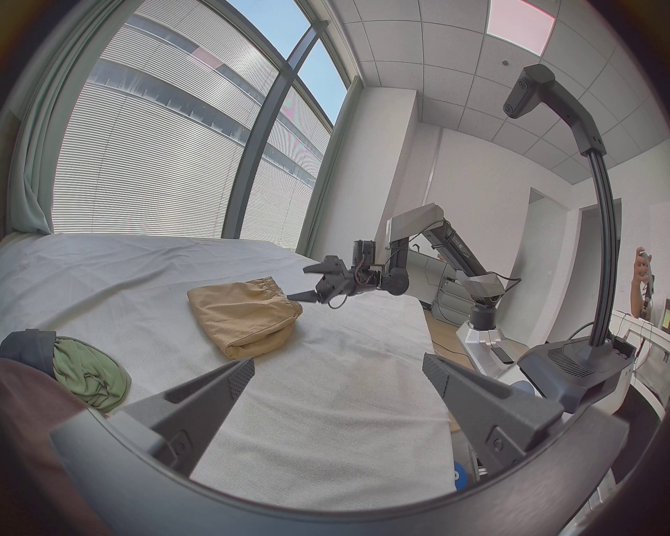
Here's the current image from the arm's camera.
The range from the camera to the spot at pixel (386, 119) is 187.2 centimeters.
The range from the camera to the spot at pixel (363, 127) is 197.6 centimeters.
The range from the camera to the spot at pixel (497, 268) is 217.6 centimeters.
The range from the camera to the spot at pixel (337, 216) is 219.2 centimeters.
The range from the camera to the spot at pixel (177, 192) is 89.5 centimeters.
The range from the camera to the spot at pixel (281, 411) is 22.1 centimeters.
